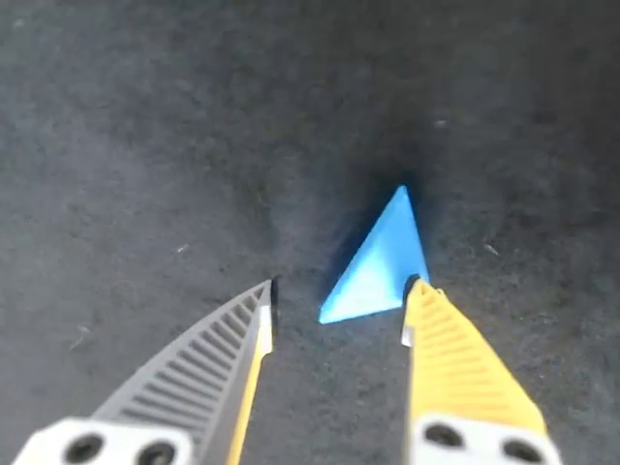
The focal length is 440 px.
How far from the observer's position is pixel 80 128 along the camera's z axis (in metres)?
0.149

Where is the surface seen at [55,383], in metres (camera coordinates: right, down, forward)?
(-0.107, 0.068, 0.193)

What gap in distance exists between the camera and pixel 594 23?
11.9 centimetres

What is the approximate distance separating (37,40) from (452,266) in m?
0.155

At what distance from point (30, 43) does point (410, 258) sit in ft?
0.455

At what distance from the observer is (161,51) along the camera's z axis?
13.7 centimetres

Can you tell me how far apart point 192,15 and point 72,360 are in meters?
0.147

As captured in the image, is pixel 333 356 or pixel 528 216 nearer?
pixel 528 216

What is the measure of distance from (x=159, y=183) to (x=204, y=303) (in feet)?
0.158

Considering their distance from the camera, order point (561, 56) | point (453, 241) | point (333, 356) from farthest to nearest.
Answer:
1. point (333, 356)
2. point (453, 241)
3. point (561, 56)

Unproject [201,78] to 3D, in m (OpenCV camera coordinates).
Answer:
(-0.031, -0.046, 0.138)

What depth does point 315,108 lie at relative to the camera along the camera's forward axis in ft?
0.449

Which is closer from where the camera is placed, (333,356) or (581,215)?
(581,215)

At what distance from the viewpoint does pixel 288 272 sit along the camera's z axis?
0.519 feet

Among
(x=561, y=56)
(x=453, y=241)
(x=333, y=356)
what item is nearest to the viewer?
(x=561, y=56)

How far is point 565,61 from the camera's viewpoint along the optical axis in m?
0.123

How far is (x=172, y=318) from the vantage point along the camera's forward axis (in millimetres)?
172

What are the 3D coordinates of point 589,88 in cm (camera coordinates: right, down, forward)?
(8.2, -3.9, 12.5)

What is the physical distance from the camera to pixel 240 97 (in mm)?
139

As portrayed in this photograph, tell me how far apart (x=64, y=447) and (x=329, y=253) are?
0.328 feet

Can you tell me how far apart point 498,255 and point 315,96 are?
0.079 m

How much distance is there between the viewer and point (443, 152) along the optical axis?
0.136 meters

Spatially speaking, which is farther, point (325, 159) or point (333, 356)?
point (333, 356)
